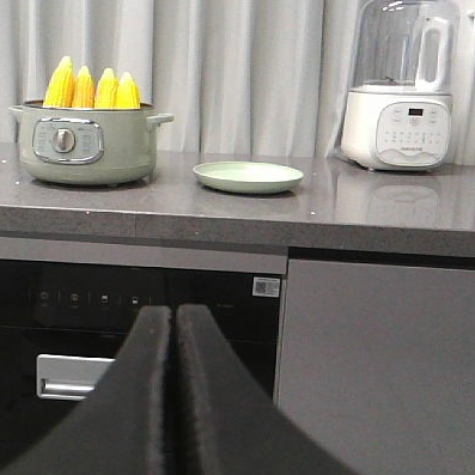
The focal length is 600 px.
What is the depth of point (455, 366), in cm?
90.1
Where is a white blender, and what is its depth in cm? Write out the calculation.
Pixel: (397, 127)
Endpoints: (352, 78), (449, 85)
Size in the image = sqrt((449 - 352)^2 + (85 - 78)^2) = 97 px
Physical size ≈ 21.4 cm
Distance from the camera = focal length * physical size / size in the image = 600 * 21.4 / 97 = 132.4 cm
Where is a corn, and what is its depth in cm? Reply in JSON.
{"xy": [60, 89], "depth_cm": 109.3}
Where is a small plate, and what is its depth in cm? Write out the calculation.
Pixel: (260, 171)
Endpoints: (198, 177), (302, 177)
Size in the image = 302 - 198 = 104 px
Physical size ≈ 17.8 cm
Distance from the camera = focal length * physical size / size in the image = 600 * 17.8 / 104 = 102.7 cm
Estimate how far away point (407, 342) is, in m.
0.897
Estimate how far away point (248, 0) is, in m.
1.376
